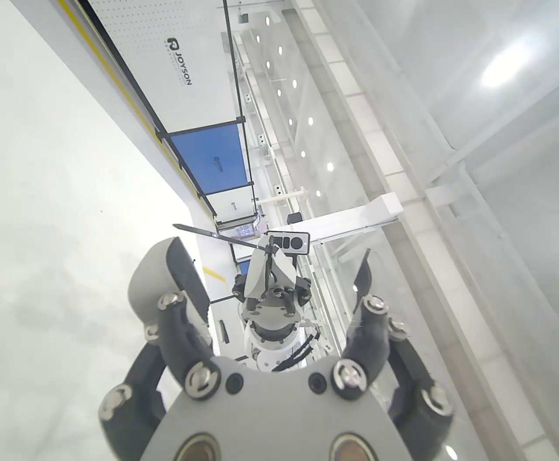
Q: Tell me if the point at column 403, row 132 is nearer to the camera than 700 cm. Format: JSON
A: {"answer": true}
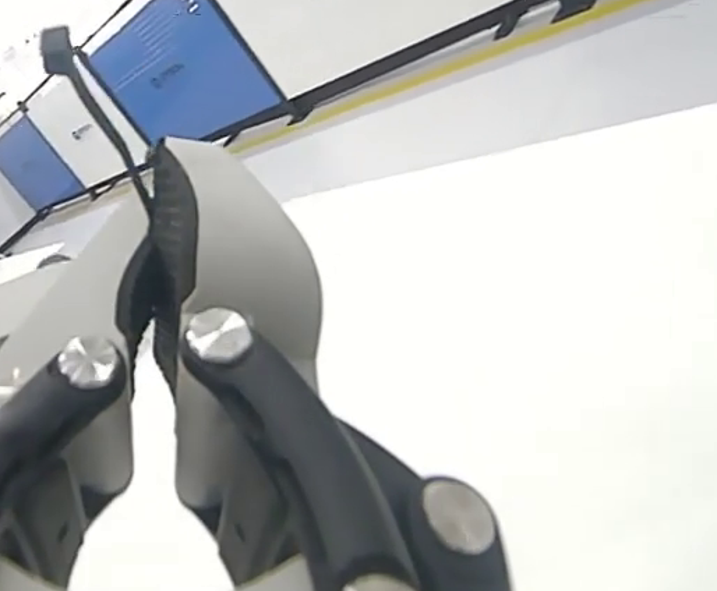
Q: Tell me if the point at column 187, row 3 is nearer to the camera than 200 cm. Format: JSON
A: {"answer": false}
